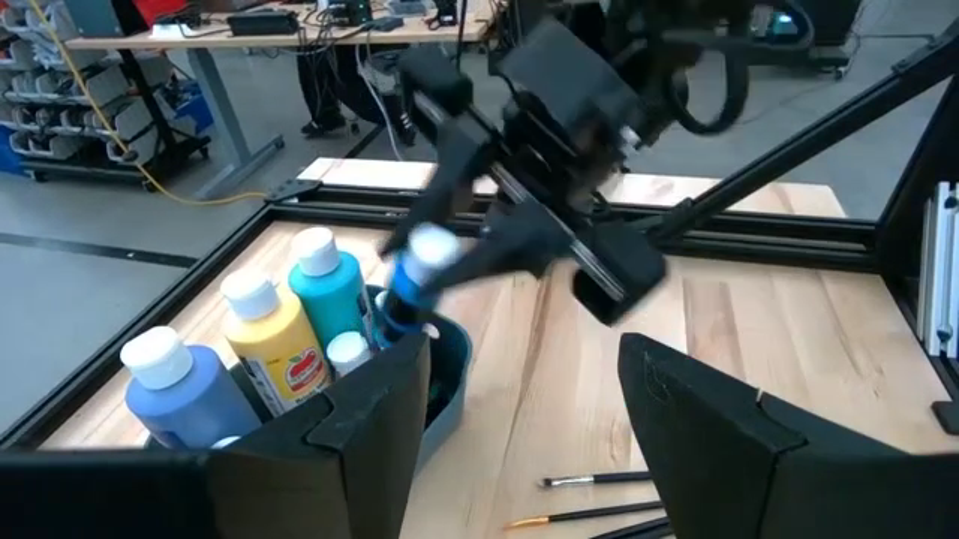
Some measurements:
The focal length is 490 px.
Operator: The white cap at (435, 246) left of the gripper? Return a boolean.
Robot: True
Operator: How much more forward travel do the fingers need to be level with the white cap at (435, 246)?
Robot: 13.9 cm
